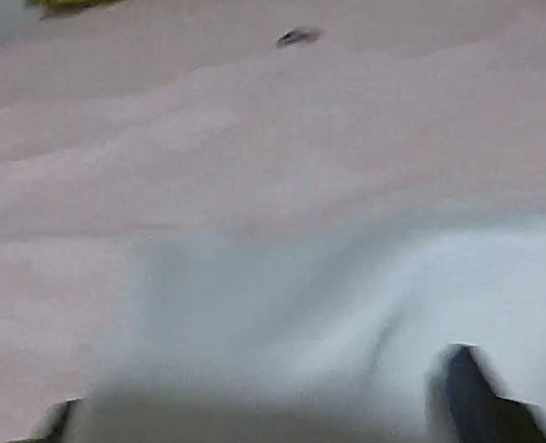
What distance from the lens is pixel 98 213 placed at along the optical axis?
12.45 inches

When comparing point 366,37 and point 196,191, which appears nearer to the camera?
point 196,191

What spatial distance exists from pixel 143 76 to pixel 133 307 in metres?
0.38

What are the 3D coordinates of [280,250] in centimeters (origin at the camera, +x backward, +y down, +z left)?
(-25.0, 1.4, -0.4)

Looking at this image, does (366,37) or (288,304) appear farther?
(366,37)

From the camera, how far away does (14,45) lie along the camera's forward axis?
814 millimetres

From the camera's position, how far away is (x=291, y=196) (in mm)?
315

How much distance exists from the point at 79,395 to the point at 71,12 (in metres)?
1.05

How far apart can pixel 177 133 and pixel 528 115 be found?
11.65 inches

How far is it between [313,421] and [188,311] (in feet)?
0.28

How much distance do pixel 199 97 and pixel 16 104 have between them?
23.2 cm

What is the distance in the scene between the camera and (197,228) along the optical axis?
0.965 ft

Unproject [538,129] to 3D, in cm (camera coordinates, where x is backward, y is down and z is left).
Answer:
(-37.6, -7.5, -21.5)

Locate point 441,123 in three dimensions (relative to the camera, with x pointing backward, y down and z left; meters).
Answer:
(-0.390, -0.078, -0.133)

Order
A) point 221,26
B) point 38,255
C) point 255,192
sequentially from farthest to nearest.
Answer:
1. point 221,26
2. point 255,192
3. point 38,255

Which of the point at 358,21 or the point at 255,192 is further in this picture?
the point at 358,21

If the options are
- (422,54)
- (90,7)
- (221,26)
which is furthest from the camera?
(90,7)

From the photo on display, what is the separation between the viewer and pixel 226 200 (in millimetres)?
316

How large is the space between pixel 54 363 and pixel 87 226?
0.362 ft

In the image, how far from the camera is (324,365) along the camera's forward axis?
0.609 feet

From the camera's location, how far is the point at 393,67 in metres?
0.51

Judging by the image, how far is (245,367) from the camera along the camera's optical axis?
19.1cm

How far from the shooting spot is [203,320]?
220 millimetres
